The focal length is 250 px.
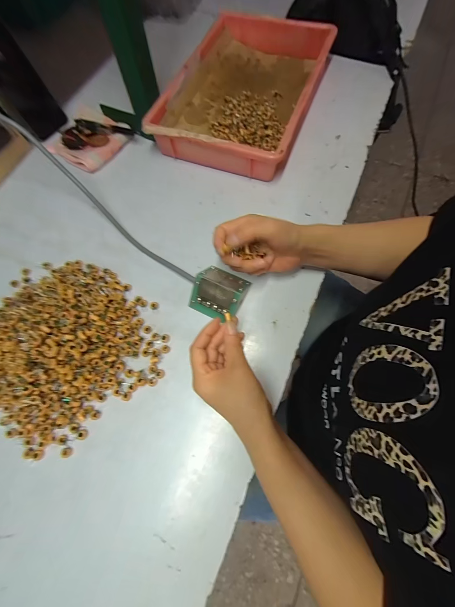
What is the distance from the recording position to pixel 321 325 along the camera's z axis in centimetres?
52.4

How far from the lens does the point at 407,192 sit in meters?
1.348

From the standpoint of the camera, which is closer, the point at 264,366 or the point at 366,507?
the point at 366,507

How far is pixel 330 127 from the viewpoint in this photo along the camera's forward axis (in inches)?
19.04

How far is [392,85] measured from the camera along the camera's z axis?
0.524 meters

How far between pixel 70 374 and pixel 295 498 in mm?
287

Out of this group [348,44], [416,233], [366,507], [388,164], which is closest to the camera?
[366,507]

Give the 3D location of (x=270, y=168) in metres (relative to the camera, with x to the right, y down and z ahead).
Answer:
(0.069, -0.218, 0.413)

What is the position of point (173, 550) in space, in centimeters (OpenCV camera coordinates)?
(-5.8, 26.6, 27.4)

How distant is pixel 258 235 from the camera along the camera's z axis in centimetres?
29.5

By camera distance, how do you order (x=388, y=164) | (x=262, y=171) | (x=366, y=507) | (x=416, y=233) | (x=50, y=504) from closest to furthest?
1. (x=366, y=507)
2. (x=50, y=504)
3. (x=416, y=233)
4. (x=262, y=171)
5. (x=388, y=164)

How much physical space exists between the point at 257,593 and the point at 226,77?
142.6 cm

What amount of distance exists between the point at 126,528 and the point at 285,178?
539 millimetres

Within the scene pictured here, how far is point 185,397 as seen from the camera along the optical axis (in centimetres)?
32.9

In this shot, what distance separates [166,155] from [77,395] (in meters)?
0.437

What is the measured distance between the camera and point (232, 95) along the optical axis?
0.518 m

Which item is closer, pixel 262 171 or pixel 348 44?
pixel 262 171

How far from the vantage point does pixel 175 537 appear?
27.8 cm

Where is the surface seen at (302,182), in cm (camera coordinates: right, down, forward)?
(13.0, -20.9, 44.0)

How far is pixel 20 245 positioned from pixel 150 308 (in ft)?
0.873

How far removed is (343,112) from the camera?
0.502 m

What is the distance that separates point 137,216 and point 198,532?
1.461ft

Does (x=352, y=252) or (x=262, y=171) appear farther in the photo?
(x=262, y=171)
